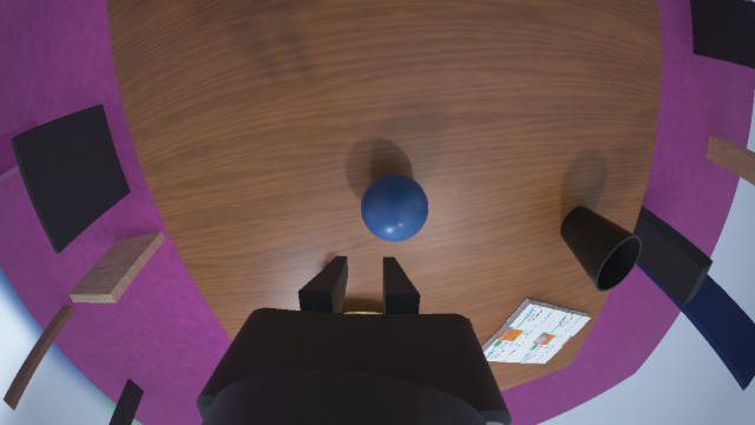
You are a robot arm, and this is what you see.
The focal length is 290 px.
L/R of the cup w.r.t. gripper: Right.
hand move to the ball: 2.2cm right, 1.5cm up and 8.5cm forward.
in-hand camera vertical offset from the gripper axis to the book: 24.9cm down.
end effector lateral offset to pixel (179, 110): 20.4cm left.
the cup z distance from camera: 27.6cm.
TCP lateral offset to the book: 28.6cm right.
claw alignment to pixel (546, 43): 19.3cm right and 19.3cm up.
pixel (191, 116) separation from fingertips: 24.4cm.
